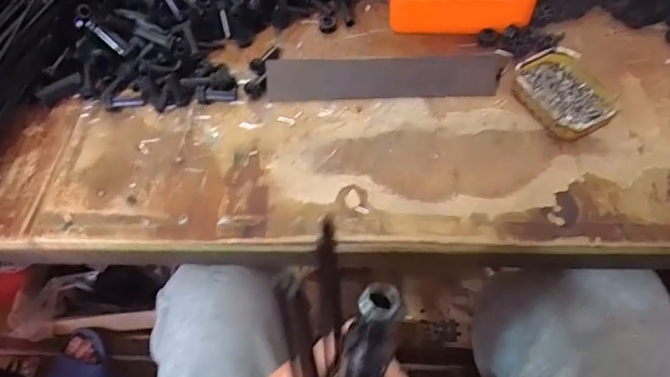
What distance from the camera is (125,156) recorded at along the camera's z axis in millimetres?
442

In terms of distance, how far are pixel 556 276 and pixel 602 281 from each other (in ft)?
0.141

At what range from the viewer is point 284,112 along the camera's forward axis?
0.457 meters

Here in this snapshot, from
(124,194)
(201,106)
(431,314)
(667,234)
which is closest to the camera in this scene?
(667,234)

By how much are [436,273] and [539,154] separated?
0.675 m

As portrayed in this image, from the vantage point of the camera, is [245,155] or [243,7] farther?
[243,7]

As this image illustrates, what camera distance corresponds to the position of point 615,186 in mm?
386

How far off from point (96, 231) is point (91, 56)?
182 mm

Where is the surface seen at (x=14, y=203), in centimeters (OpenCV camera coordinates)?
(-29.0, 1.4, 42.6)

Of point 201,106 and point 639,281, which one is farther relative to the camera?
point 201,106

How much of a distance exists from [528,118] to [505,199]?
8.8 cm

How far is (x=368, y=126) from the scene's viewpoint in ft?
1.451

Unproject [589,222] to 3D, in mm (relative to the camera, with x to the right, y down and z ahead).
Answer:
(201, 27, 373)

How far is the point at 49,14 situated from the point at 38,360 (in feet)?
3.143

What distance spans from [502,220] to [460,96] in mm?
134

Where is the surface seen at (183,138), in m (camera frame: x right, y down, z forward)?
(-0.144, -0.048, 0.450)

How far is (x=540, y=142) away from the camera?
41.3 centimetres

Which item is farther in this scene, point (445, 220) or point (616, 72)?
point (616, 72)

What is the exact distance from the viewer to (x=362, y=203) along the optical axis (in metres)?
0.401

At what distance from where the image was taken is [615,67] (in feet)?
1.459

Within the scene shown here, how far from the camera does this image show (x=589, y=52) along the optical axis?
1.485ft

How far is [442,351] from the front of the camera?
3.298ft

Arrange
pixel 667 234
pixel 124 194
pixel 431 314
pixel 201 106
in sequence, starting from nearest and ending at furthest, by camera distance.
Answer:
pixel 667 234
pixel 124 194
pixel 201 106
pixel 431 314
